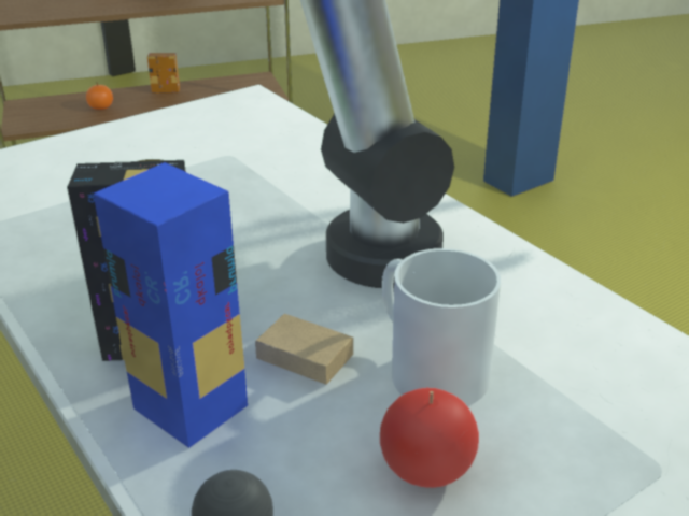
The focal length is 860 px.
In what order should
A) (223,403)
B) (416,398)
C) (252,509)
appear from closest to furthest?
(252,509), (416,398), (223,403)

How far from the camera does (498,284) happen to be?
69.3 centimetres

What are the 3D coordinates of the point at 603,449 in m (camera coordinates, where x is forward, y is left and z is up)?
(0.685, -0.206, -0.153)

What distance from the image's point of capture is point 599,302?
0.855 metres

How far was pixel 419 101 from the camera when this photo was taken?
2.862 metres

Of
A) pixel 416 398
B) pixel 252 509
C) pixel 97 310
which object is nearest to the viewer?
pixel 252 509

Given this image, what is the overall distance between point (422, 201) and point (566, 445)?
0.910 ft

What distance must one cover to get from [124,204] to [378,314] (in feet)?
1.041

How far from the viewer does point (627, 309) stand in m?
0.846

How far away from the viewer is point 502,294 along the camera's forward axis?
0.869m

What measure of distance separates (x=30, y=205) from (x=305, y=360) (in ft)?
1.534

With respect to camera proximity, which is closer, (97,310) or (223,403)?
(223,403)

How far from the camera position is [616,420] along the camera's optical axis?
71.3 centimetres

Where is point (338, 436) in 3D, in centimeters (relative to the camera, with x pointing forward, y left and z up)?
(69.9, 0.5, -14.6)

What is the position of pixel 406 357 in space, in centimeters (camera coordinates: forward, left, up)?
(71.4, -5.1, -8.3)

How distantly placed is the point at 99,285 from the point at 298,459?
0.228 metres

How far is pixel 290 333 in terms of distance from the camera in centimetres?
77.9

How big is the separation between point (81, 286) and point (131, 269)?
0.933 feet

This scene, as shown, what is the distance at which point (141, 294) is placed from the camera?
2.072ft

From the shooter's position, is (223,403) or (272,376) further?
(272,376)

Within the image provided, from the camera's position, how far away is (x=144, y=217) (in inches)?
23.04

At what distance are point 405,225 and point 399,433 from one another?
29.6 cm

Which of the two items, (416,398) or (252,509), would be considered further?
(416,398)
